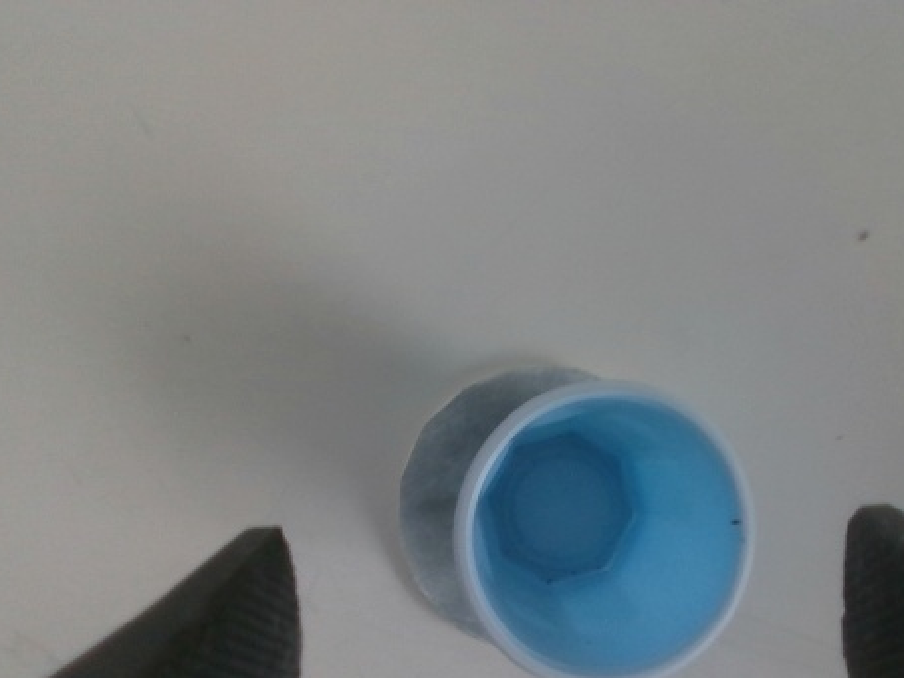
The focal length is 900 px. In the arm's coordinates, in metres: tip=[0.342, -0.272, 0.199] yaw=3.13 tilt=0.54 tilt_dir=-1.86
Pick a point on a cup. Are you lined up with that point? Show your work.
Cup: pixel (577, 502)
Where the gripper would land: (492, 524)
Error right in the picture ≈ 0.027 m
Error up in the picture ≈ 0.005 m
Picture right, in the arm's axes = (cos(yaw), sin(yaw)) = (cos(3.13), sin(3.13)) = (-1.000, 0.012)
Picture up, in the arm's axes = (-sin(yaw), cos(yaw)) = (-0.012, -1.000)
Move = error right × picture right + error up × picture up = 0.027 × (-1.000, 0.012) + 0.005 × (-0.012, -1.000) = (-0.027, -0.005) m
New position = tip + move = (0.342, -0.272) + (-0.027, -0.005) = (0.315, -0.277) m
Distance to move = √((-0.027)² + (-0.005)²) = 0.027 m
Lined up (within 0.02 m)? 0.027 ≥ 0.02, so no
